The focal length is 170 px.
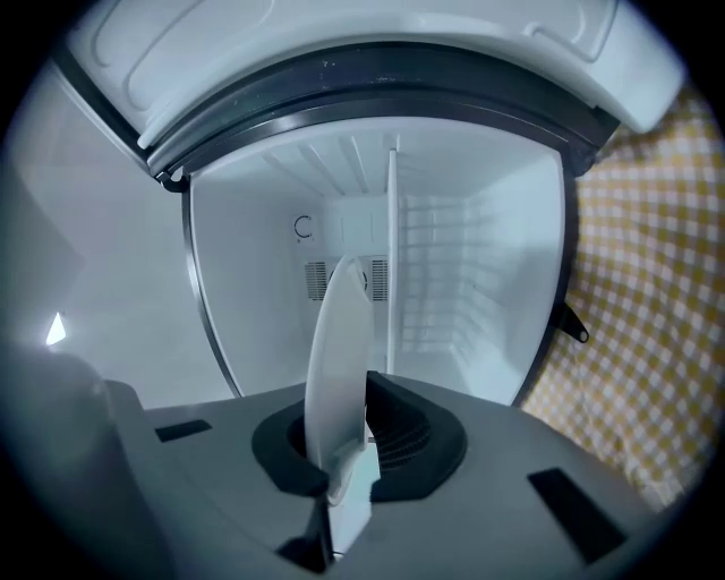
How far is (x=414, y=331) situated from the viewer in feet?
1.224

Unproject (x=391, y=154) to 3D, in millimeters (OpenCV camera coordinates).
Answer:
(28, -133, 141)

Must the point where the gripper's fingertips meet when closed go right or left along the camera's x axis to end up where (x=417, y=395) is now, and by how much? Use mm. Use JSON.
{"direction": "right", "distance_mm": 33}

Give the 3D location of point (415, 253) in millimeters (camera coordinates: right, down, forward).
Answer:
(102, -74, 326)

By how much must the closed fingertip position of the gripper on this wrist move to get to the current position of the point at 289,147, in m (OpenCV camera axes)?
(-0.061, -0.185, 0.018)

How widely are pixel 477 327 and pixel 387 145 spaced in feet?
1.019

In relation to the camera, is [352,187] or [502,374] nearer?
[502,374]

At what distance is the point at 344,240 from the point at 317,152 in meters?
0.197

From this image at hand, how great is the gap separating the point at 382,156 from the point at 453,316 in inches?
13.05

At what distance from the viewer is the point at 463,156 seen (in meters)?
0.136

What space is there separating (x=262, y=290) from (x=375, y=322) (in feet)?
0.780

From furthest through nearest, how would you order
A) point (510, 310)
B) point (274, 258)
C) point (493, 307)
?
point (274, 258) > point (493, 307) > point (510, 310)

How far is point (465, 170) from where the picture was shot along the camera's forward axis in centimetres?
16.8

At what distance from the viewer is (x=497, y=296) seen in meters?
0.219

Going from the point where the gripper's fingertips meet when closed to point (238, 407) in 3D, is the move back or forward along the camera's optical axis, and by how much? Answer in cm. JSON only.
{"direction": "back", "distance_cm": 5.5}

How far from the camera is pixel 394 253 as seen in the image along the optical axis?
0.171 m

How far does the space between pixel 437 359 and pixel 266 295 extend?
0.379 m

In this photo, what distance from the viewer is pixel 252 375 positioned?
23.9 centimetres

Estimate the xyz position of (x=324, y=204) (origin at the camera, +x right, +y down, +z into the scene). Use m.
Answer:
(-0.076, -0.170, 0.313)

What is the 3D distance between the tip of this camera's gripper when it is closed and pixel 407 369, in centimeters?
27.3

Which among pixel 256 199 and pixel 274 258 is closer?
pixel 256 199

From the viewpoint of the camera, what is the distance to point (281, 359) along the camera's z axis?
0.319 meters

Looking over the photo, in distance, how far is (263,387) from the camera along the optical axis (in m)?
0.258

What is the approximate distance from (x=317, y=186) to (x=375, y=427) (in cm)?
29.4

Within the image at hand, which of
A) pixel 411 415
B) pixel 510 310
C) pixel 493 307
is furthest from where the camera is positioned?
pixel 493 307

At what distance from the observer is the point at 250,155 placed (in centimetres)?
12.3
